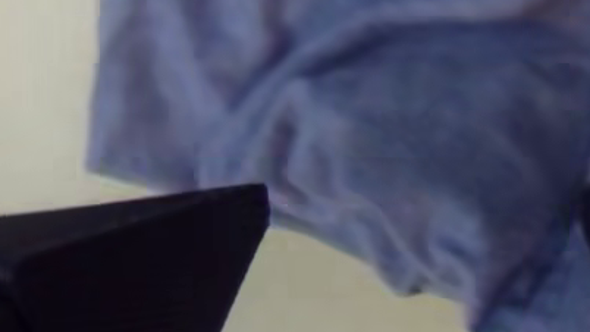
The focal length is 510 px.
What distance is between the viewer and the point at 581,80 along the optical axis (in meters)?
0.101

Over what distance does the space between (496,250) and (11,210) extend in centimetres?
51.7

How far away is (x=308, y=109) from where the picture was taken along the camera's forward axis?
0.139 meters

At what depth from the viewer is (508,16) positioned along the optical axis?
10.3cm

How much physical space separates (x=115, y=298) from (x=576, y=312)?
106 mm

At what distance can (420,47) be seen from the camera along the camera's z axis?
0.120 m

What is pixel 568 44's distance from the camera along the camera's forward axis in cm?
10.0

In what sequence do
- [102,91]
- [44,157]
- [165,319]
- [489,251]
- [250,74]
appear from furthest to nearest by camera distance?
[44,157]
[102,91]
[250,74]
[489,251]
[165,319]

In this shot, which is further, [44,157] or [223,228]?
[44,157]

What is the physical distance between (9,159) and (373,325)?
0.405 m

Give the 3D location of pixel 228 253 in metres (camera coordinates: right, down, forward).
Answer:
(-0.013, 0.017, 0.098)

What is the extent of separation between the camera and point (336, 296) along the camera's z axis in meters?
0.229

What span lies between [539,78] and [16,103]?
0.443 metres

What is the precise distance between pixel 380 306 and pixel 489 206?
4.53 inches

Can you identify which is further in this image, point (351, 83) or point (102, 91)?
point (102, 91)

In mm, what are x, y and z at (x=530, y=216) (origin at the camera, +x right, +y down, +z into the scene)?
(55, 13, 110)

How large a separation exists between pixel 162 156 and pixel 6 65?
0.328 m

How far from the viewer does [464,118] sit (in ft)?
0.372

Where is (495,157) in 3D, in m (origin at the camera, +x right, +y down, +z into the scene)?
(0.046, -0.001, 0.111)

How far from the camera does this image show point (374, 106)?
0.417 ft

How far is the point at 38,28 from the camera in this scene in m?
0.360

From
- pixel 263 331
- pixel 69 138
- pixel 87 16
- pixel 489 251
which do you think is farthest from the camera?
pixel 69 138
